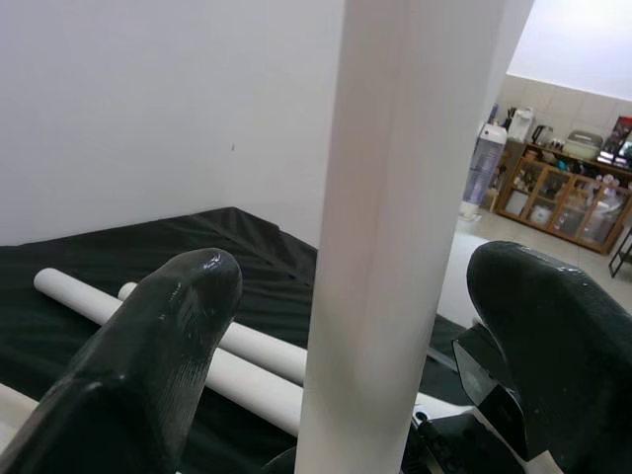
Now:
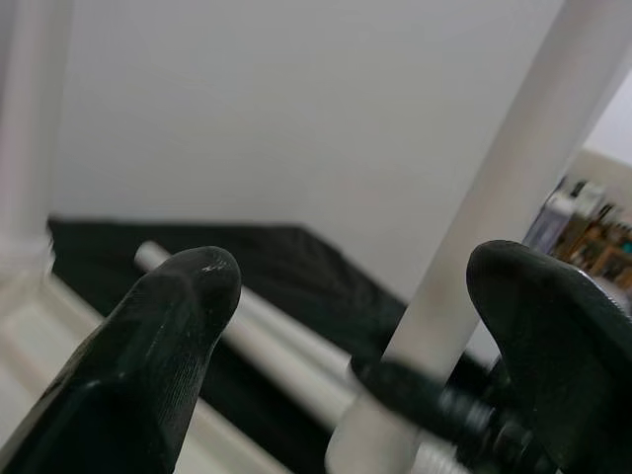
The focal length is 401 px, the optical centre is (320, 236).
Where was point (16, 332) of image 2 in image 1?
out of view
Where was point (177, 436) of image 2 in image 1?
on the gripper
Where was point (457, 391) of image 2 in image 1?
moved
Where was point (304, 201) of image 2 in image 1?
[228, 182]
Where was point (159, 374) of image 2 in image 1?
on the gripper
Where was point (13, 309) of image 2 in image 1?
out of view
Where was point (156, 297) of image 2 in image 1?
on the gripper
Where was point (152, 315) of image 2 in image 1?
on the gripper
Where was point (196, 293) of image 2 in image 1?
on the gripper
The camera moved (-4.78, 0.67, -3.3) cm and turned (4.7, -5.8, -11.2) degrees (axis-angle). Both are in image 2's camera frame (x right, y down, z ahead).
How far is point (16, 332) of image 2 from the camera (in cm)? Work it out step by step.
Same point in image 1: out of view, so can't triangulate
Depth by eye ~ 30.0 cm
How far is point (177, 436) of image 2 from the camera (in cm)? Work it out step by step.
Same point in image 1: it moves with the camera, so can't triangulate
Depth by eye ~ 6.8 cm
